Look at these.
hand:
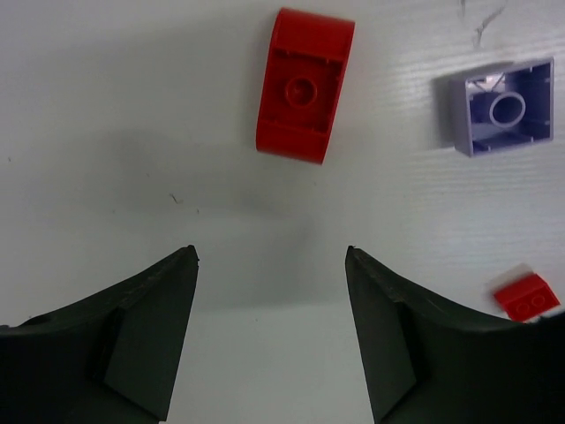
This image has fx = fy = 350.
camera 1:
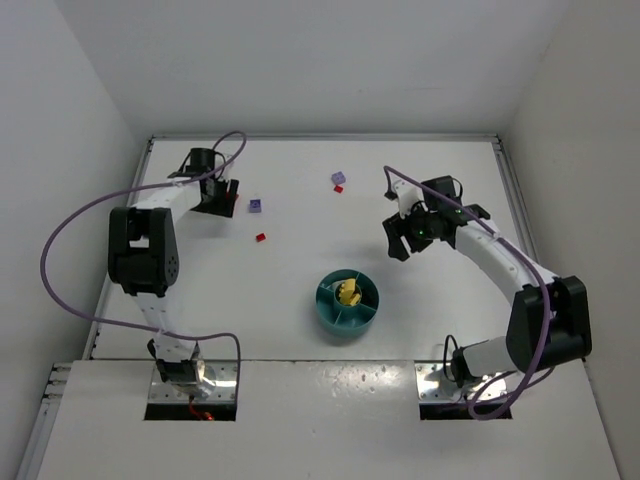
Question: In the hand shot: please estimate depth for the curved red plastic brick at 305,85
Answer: Roughly 0.143 m.

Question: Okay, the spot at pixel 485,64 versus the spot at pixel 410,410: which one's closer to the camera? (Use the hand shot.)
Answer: The spot at pixel 410,410.

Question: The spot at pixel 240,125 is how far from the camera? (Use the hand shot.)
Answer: Roughly 0.171 m.

